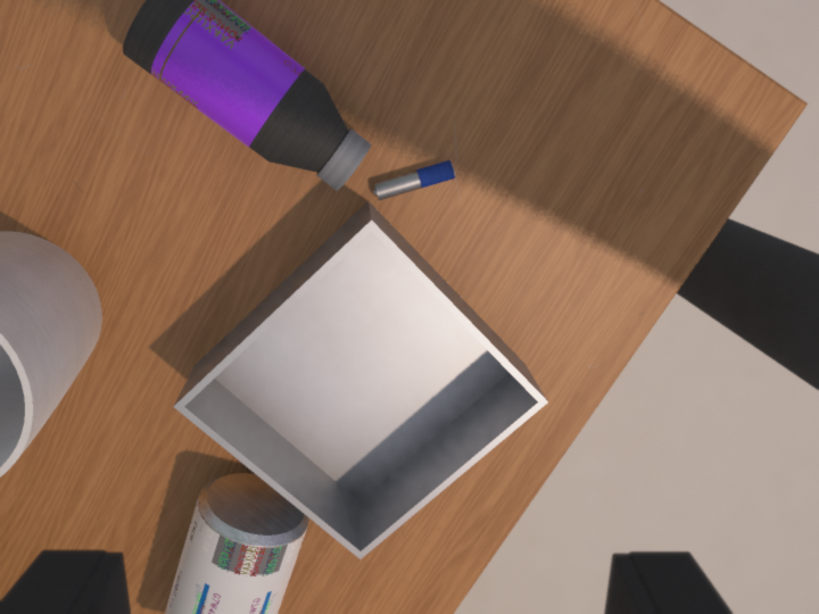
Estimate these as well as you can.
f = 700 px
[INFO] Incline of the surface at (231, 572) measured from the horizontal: 6 degrees
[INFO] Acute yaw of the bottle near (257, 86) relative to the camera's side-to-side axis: 38 degrees
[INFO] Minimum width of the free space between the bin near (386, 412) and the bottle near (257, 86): 2 cm
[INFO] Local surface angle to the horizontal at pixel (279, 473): 90 degrees
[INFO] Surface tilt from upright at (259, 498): 0 degrees
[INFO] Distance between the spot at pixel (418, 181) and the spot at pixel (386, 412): 14 cm
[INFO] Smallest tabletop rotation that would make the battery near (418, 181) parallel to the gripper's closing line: 17 degrees
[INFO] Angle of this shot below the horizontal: 70 degrees
